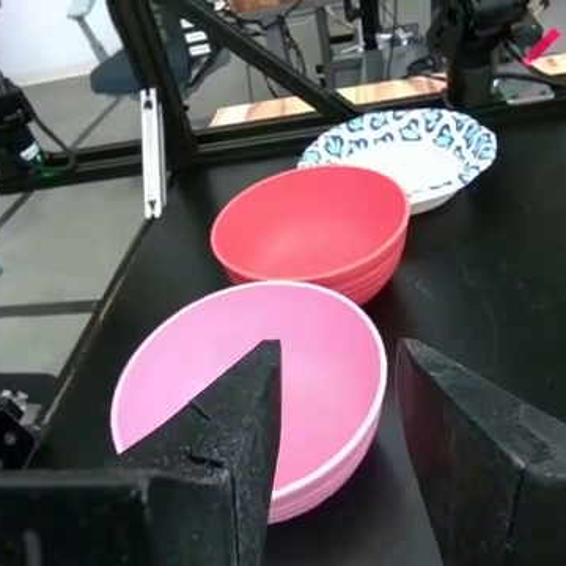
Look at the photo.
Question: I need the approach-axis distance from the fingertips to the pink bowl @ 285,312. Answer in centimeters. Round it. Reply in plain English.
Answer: Depth-wise, along the approach, the pink bowl @ 285,312 lies in front of the fingers by 21 cm.

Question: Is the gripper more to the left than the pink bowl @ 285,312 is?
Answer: no

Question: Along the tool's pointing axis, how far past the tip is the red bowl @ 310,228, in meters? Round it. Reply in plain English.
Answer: For the fingertips to be even with the red bowl @ 310,228, the arm must advance 0.34 m.

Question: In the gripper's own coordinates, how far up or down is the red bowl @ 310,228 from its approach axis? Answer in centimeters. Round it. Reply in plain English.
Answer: The up/down move of the end effector in its own frame that lines it up with the red bowl @ 310,228 is 6 cm down.

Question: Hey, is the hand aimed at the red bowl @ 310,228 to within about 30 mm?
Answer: no

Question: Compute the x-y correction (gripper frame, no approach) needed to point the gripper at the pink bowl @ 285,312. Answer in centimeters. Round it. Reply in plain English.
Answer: To center the pink bowl @ 285,312 on the tool axis, the gripper moves 2 cm left and 8 cm down.

